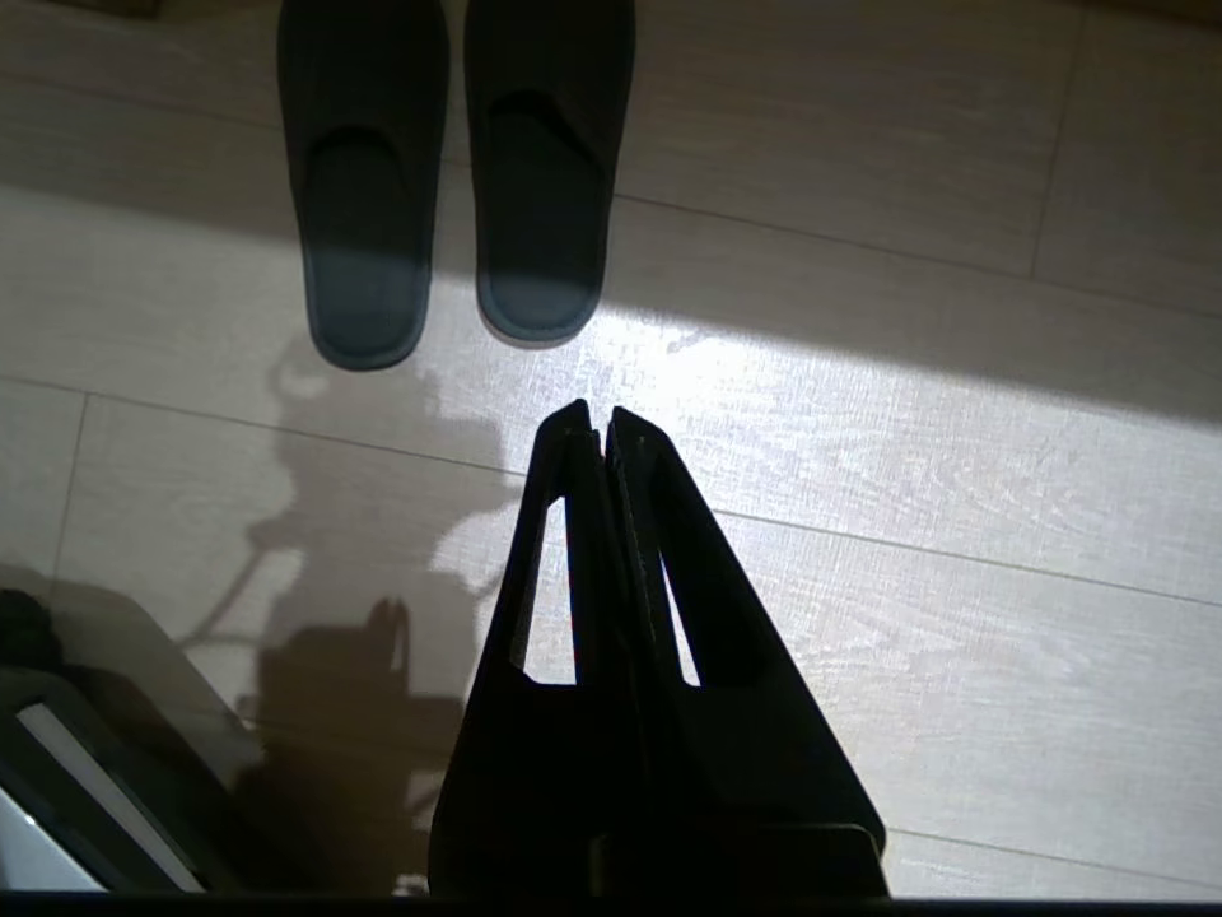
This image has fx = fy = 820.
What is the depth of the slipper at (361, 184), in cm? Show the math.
Physical span ≈ 9.4 cm
Edge pixels: (292, 184), (437, 184)
Apparent span = 437 - 292 = 145 px
Depth = focal length · physical span / apparent span = 820 · 9.4 / 145 = 53.2 cm
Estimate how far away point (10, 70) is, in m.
0.534
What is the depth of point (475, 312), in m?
0.548
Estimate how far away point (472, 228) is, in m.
0.546
